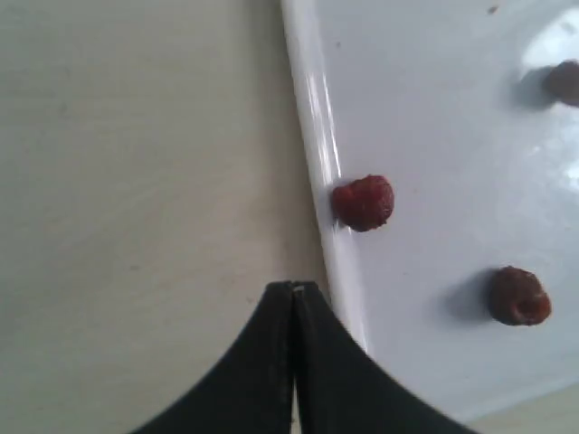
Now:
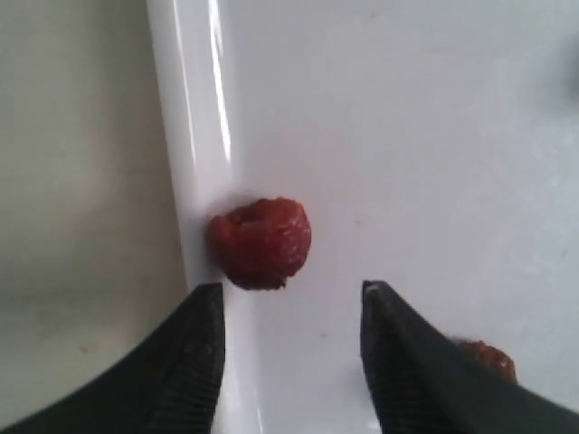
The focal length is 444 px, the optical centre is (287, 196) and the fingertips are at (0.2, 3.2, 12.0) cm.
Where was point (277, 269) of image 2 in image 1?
[376, 217]
